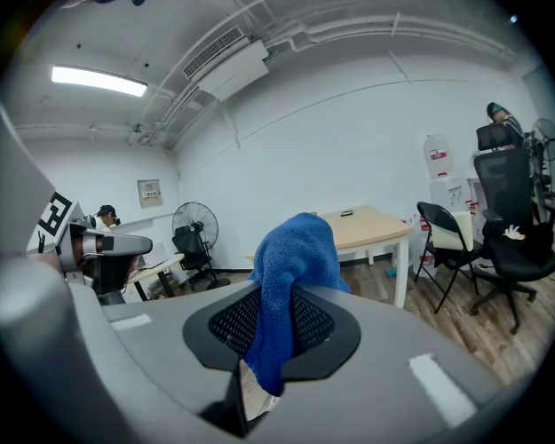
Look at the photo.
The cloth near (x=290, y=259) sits 0.1 m from the camera.
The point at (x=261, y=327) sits 0.1 m from the camera.
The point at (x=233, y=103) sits 1.7 m from the camera.
